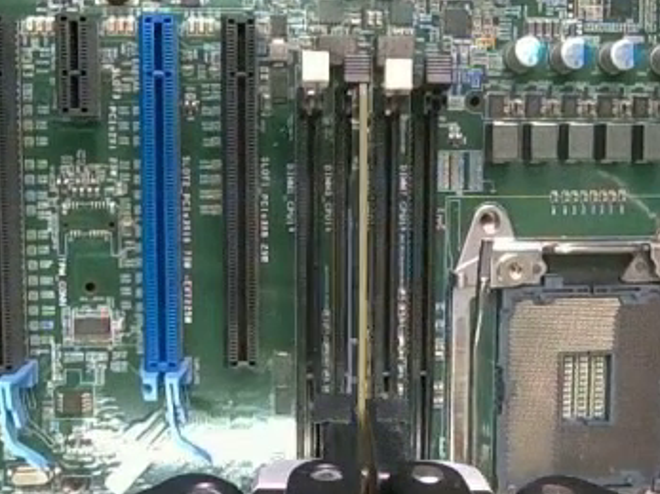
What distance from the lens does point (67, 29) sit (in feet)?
0.58

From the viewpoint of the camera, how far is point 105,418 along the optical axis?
0.663 ft

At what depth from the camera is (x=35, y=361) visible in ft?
0.65

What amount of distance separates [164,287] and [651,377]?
0.450 feet

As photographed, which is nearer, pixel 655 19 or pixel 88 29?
pixel 88 29

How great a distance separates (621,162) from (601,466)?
0.09 m

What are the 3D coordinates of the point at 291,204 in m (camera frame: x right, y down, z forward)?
(-0.010, -0.012, 0.199)

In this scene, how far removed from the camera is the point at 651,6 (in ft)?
0.66

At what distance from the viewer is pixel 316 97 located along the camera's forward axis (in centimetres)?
18.4

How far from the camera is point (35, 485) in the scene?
0.20 metres

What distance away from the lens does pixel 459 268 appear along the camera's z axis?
20.5 cm

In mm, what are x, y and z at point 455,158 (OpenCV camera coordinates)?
(34, -24, 202)

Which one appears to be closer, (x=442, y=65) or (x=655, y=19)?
(x=442, y=65)

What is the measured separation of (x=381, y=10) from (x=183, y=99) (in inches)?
2.25

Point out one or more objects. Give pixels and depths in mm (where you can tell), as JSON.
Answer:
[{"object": "empty processor socket", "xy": [582, 375], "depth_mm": 214}, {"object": "ram", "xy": [364, 261]}]

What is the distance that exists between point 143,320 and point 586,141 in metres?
0.13

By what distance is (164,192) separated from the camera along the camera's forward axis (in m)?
0.18
